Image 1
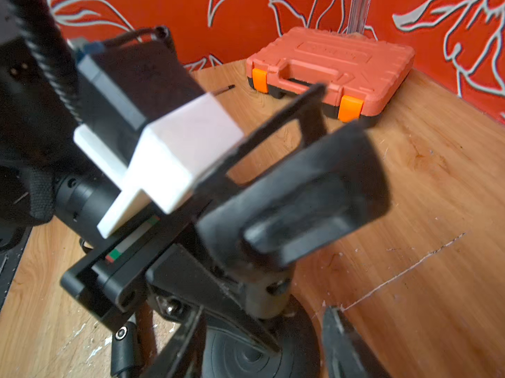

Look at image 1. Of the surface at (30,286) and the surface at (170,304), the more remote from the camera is the surface at (30,286).
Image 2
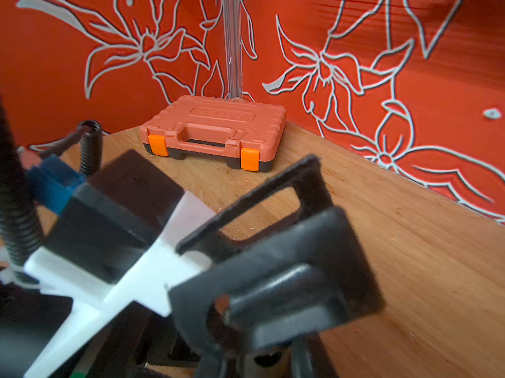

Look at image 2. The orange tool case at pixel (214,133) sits 46.8 centimetres from the camera.
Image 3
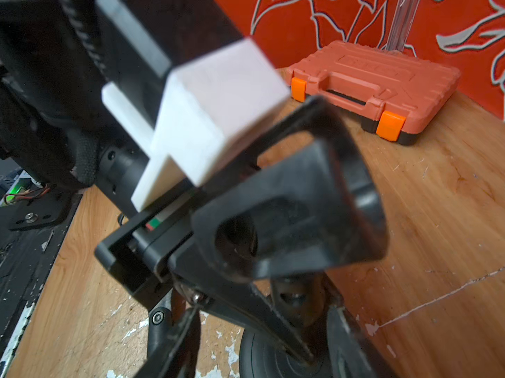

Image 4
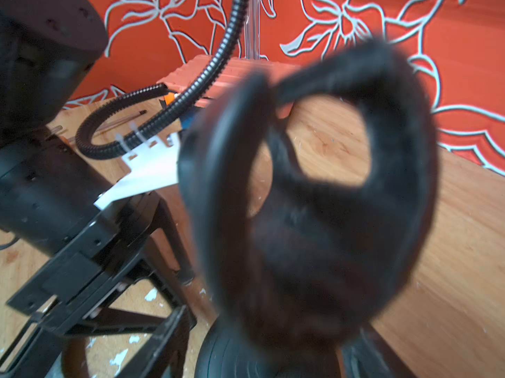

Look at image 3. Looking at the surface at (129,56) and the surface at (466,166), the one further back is the surface at (466,166).
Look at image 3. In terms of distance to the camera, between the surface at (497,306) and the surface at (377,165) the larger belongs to the surface at (377,165).
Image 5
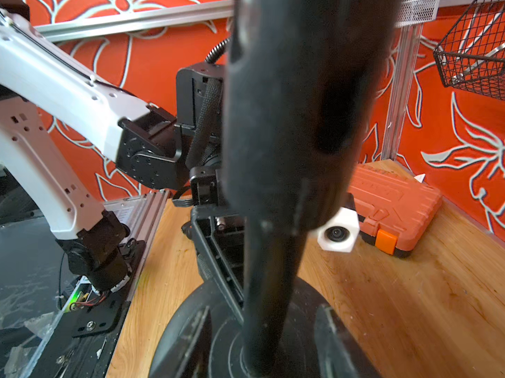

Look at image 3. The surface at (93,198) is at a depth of 37.2 centimetres.
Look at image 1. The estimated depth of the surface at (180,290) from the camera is 12.0 centimetres.
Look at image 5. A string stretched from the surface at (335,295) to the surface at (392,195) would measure 24.9 centimetres.
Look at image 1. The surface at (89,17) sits 50.7 centimetres from the camera.
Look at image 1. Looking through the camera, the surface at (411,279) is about 23.6 centimetres away.
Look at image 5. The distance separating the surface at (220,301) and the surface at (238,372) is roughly 4.1 centimetres.
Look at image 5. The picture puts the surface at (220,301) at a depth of 15.0 centimetres.
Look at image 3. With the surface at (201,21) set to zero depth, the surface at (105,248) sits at 4.3 centimetres.
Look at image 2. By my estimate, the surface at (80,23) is 49.3 centimetres from the camera.
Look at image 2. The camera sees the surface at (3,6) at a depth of 42.3 centimetres.
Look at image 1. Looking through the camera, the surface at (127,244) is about 12.5 centimetres away.
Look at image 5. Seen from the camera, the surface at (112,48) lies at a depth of 56.6 centimetres.
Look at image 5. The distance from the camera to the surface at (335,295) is 40.0 centimetres.
